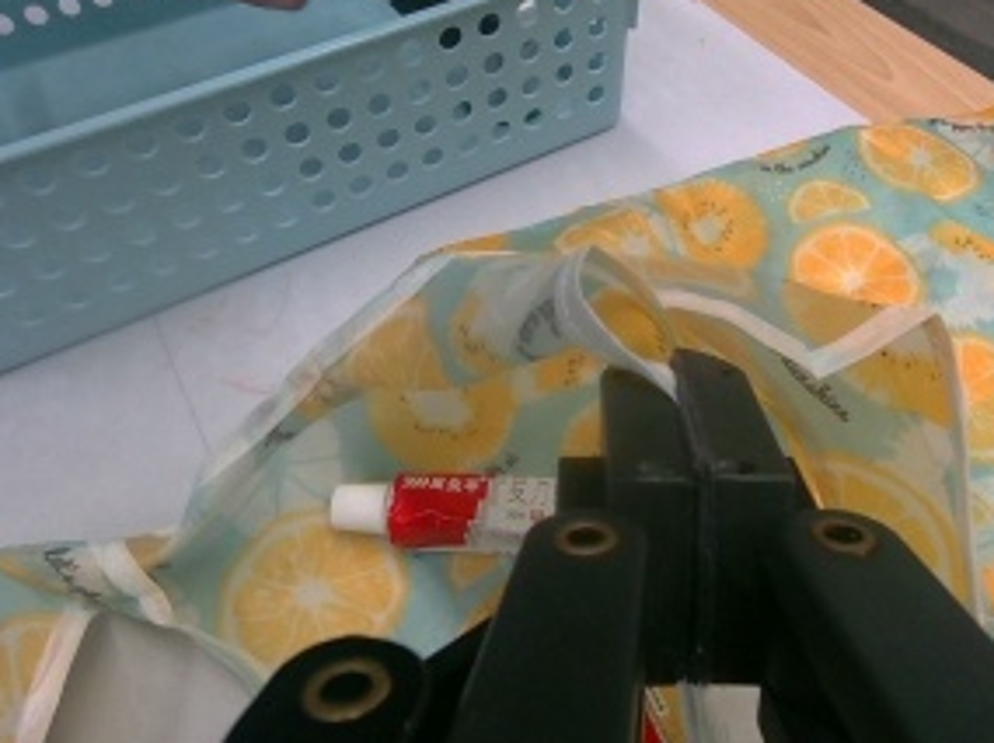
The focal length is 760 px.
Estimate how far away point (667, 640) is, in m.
0.083
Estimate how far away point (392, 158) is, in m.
0.279
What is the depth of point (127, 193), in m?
0.234
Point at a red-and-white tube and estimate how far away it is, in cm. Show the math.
Pixel: (441, 511)
Endpoints: (442, 476), (442, 549)
Apparent size = 549 - 476 = 73 px
Real size ≈ 2.1 cm
Distance from the camera = focal length × real size / apparent size = 760 × 2.1 / 73 = 21.9 cm
